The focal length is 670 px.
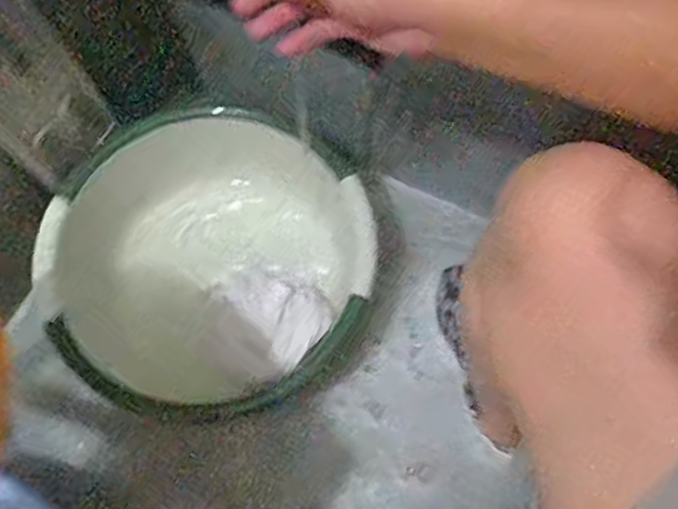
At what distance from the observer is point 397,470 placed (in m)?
0.762

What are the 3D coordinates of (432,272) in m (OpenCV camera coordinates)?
(0.115, 0.022, 0.830)

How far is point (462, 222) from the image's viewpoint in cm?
85.3

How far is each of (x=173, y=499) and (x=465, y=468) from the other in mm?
329

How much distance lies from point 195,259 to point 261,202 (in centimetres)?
11.6

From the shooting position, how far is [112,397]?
0.720m

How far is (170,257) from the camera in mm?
877

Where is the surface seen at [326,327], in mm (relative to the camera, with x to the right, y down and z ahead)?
(-14, 84, 781)

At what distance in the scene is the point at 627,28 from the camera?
358mm

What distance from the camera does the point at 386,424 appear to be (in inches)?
30.84

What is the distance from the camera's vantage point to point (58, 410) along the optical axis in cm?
78.7

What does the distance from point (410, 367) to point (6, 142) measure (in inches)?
20.13

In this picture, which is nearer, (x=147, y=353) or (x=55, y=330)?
(x=55, y=330)

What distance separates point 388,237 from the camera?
0.853m

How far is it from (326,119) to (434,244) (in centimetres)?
20.8

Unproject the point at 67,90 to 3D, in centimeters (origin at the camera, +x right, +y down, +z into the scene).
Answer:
(-29.9, -18.1, 74.1)

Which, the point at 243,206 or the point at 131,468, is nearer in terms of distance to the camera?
the point at 131,468

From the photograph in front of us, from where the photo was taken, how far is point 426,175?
86.0cm

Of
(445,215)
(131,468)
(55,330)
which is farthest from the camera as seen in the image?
(445,215)

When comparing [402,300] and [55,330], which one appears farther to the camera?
[402,300]

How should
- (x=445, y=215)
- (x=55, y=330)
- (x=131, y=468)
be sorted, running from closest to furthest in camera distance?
(x=55, y=330) < (x=131, y=468) < (x=445, y=215)

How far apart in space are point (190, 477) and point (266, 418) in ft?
0.345

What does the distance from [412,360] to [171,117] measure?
41.7 centimetres
